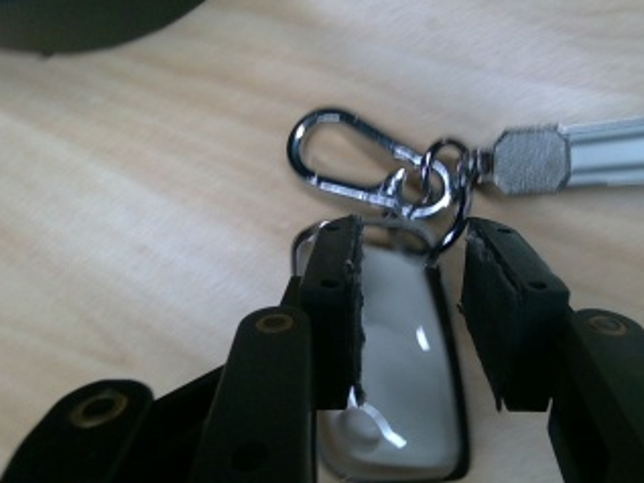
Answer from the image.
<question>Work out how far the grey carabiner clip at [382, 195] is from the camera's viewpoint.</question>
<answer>It's about 11.9 centimeters away.</answer>
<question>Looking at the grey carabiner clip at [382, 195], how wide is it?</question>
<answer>roughly 1.9 centimeters</answer>
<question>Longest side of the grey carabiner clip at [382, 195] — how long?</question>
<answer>It's about 4.6 centimeters long.</answer>
